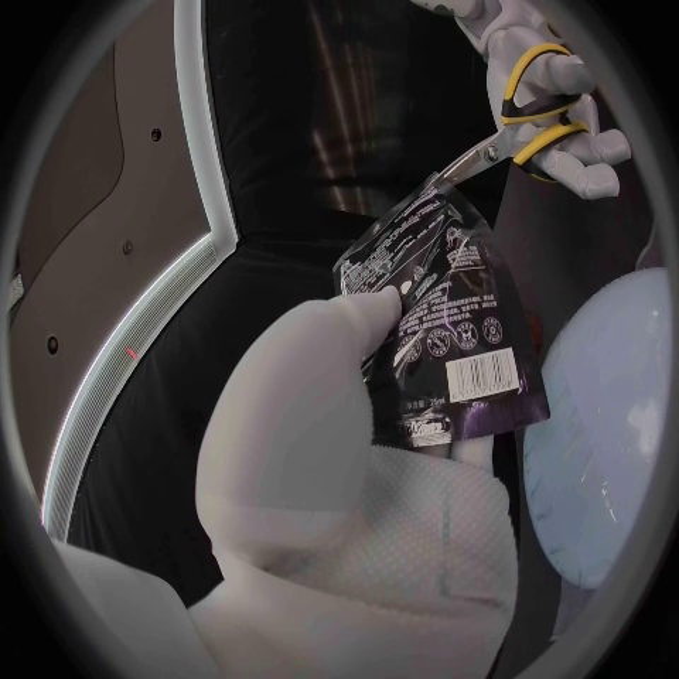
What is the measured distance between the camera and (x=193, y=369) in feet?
2.53

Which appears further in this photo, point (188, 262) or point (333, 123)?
point (188, 262)

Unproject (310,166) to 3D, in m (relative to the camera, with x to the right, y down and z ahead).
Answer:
(-0.177, -0.815, 0.940)

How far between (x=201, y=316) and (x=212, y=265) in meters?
0.46

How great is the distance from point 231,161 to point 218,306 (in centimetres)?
85.4

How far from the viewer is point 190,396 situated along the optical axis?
0.69 meters

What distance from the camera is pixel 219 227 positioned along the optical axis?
1200 millimetres

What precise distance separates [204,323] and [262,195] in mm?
783

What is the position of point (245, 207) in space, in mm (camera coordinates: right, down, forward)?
(-718, -804, 1212)

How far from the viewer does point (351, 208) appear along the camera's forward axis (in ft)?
3.41

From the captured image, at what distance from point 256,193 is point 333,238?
0.61 metres

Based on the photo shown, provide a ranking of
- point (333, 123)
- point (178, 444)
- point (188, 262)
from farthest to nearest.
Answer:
point (188, 262) → point (333, 123) → point (178, 444)

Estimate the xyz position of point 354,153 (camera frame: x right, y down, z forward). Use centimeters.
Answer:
(7.3, -80.3, 84.5)

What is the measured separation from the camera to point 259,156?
958mm

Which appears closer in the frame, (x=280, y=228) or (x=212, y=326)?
(x=212, y=326)

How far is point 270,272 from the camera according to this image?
45.89 inches

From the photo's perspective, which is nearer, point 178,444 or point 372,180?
point 178,444

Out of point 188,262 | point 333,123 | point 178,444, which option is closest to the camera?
point 178,444

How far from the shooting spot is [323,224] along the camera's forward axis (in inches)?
45.03

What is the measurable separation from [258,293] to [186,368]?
1.712ft

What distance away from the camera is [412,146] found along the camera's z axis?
74.1 centimetres

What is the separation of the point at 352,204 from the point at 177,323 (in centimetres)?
124.6

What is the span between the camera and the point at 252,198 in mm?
1153
